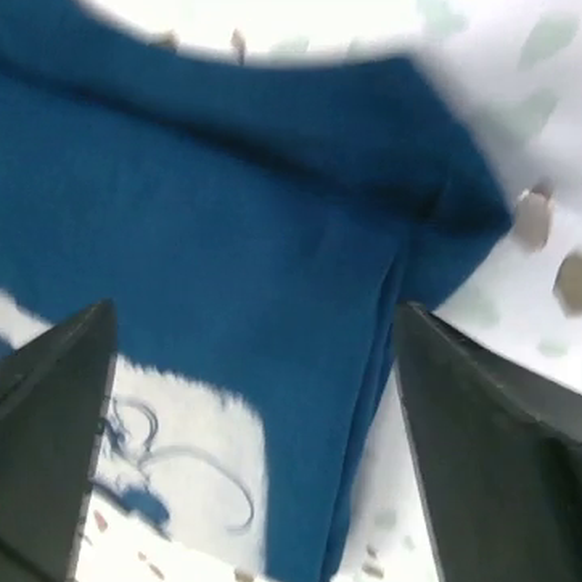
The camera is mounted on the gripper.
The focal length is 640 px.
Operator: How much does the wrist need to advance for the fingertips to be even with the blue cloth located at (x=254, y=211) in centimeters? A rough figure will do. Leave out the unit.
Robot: 6
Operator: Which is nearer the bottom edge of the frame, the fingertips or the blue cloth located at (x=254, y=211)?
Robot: the fingertips
